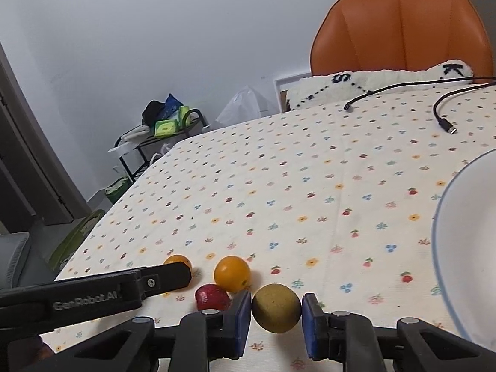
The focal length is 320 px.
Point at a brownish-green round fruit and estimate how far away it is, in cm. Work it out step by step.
Pixel: (276, 308)
Edges: (276, 283), (276, 333)
Span in the image = 333 - 283 = 50 px
Physical span ≈ 2.1 cm
Distance = focal length × physical span / span in the image = 320 × 2.1 / 50 = 13.4 cm
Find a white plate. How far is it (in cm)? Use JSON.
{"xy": [479, 214], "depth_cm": 16.8}
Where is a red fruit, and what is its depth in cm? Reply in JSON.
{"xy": [212, 297], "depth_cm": 19.3}
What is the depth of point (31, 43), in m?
1.633
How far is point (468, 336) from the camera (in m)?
0.101
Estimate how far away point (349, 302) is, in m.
0.182
